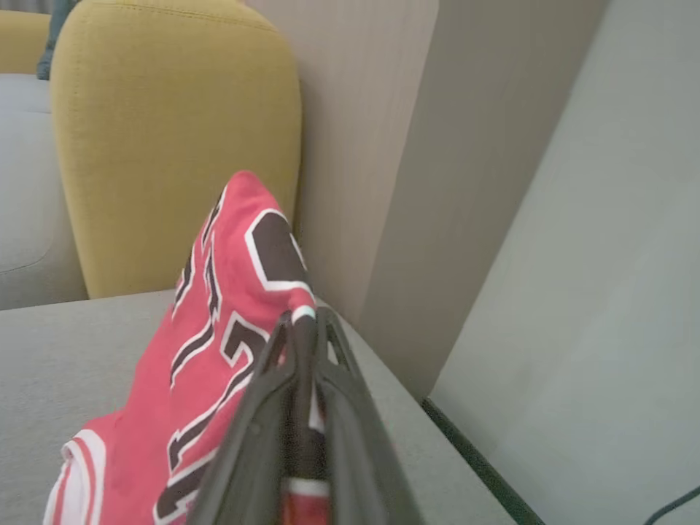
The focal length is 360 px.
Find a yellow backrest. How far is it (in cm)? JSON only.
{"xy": [174, 82], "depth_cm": 39.2}
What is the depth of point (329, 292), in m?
0.530
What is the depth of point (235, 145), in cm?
45.1
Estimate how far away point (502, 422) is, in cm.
56.0
